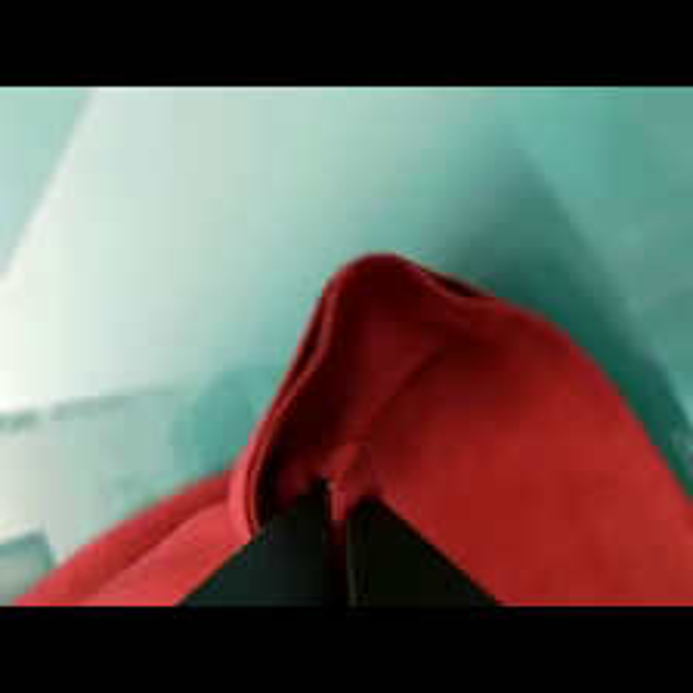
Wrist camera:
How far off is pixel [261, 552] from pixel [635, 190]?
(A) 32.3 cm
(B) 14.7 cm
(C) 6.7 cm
(B)
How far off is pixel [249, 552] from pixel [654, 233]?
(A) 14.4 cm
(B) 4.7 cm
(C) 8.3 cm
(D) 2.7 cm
(A)
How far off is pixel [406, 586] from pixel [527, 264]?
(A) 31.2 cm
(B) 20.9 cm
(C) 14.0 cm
(C)
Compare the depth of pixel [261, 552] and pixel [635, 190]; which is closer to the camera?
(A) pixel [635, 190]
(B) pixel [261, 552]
(B)
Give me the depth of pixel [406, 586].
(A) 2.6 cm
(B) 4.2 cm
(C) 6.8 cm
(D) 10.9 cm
(D)
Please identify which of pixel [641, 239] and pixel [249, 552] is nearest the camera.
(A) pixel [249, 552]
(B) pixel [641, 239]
(A)
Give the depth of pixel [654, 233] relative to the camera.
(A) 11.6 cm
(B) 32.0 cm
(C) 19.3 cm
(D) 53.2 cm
(C)
